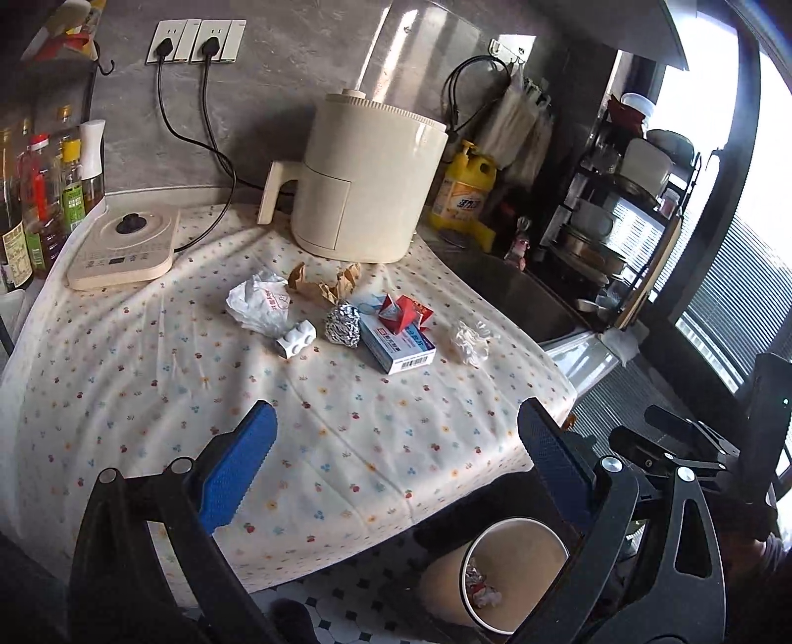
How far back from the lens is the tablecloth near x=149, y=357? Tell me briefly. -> From the lens, the tablecloth near x=149, y=357 is about 22.7 centimetres away.
